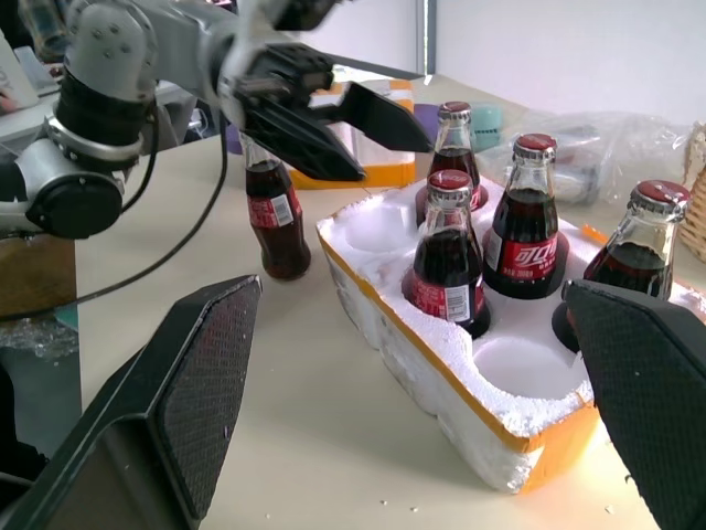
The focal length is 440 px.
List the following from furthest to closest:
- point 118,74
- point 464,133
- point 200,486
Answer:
point 464,133 → point 118,74 → point 200,486

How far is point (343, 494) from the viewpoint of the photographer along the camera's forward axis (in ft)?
0.992

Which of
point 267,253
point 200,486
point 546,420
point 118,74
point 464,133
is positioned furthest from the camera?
point 267,253

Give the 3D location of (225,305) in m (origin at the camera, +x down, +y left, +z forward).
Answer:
(0.008, 0.022, 0.080)

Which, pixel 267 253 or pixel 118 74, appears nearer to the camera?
pixel 118 74

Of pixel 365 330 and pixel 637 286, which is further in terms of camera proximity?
pixel 365 330

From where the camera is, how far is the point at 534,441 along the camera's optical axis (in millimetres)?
226

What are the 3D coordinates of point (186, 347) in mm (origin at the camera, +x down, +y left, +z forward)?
(13, 24, 66)

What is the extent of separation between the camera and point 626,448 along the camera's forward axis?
0.076 m

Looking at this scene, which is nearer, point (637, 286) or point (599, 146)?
point (637, 286)

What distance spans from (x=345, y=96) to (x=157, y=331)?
275 mm

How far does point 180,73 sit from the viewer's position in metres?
0.288

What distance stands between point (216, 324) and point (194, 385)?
0.49 inches

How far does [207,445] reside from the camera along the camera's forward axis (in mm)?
70

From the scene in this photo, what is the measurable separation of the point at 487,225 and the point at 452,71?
726 mm

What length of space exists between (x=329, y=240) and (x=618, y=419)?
312mm

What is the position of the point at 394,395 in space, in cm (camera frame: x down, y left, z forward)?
(10.8, -3.8, 35.6)

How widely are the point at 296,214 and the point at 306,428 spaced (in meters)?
0.211

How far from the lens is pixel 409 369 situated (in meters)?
0.322

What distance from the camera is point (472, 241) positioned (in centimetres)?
29.2

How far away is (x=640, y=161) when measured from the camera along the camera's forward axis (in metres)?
0.513

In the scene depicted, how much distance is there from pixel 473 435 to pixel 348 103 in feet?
0.786

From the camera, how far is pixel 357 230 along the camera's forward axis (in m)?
0.399
